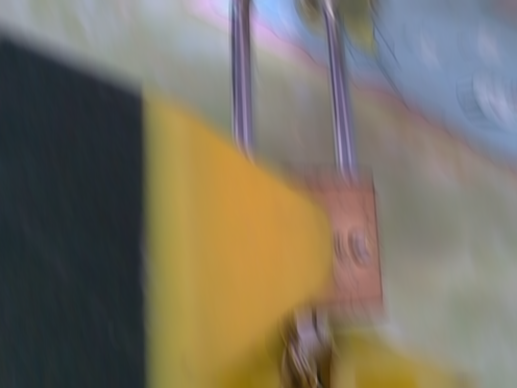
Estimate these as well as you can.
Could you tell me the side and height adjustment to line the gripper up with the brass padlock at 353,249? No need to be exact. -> right by 8 mm, then up by 31 mm
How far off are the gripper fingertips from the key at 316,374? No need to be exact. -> ~20 mm
